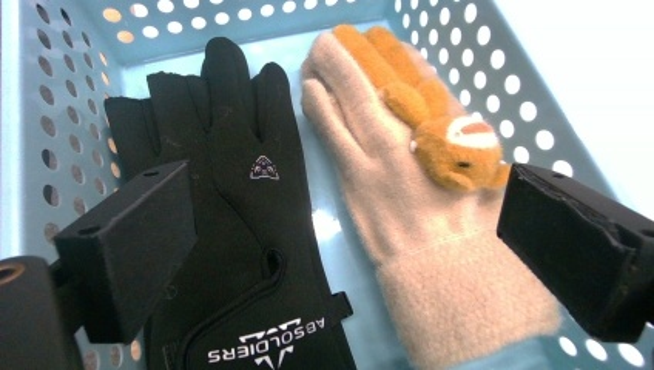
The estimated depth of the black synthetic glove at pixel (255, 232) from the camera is 14.9 centimeters.
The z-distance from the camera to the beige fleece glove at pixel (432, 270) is 15.0 centimeters.
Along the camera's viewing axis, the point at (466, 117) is 15.4 centimeters out.
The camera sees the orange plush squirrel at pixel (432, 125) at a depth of 15.7 centimeters.
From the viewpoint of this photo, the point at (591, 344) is 14.7 centimeters away.
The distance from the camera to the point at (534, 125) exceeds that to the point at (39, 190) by 3.1 centimeters.
